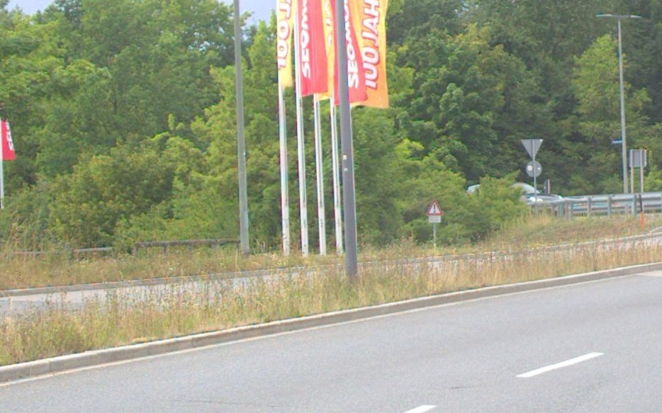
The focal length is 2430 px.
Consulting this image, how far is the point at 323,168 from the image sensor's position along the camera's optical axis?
56401 millimetres

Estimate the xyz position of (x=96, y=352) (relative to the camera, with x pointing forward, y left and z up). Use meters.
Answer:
(21.60, 2.08, -1.29)

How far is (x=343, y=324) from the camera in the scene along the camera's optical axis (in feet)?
87.7

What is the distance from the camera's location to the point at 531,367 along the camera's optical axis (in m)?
21.5

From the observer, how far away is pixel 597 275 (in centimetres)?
3443

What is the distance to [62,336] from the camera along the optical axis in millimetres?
21754

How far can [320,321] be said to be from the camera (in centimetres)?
2607

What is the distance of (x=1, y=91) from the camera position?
39.8 m

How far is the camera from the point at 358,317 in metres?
27.2

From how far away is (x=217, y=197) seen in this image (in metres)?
75.1
